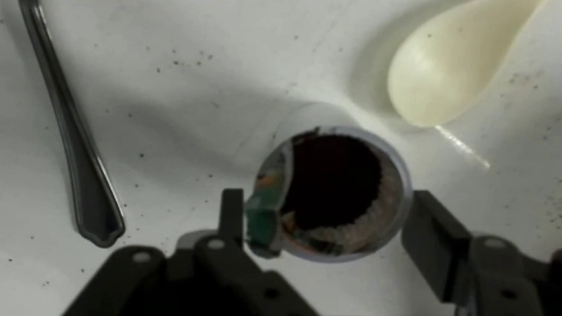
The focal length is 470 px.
How far does the metal utensil handle seen at (65, 101) lie from the point of view of this shot? A rough figure will do. Answer in a sentence.
The metal utensil handle seen at (65, 101) is at a depth of 7 inches.
3.8 inches — is the cream plastic spoon seen at (448, 63) closer than that to the camera?
no
What's the depth to the pod seen at (333, 188)? A rough figure will do. Answer in a sentence.
Seen from the camera, the pod seen at (333, 188) lies at a depth of 6 inches.
Estimate the camera's range to point (247, 165). A rough figure will do. Answer in a sentence.
Point (247, 165) has a depth from the camera of 8 inches.
am i right that point (30, 24) is further from camera than point (32, 190)
no
Quick one: point (302, 242) or point (532, 114), which is farther out from the camera? Answer in a sentence.
Between point (532, 114) and point (302, 242), the greater distance from the camera belongs to point (532, 114).
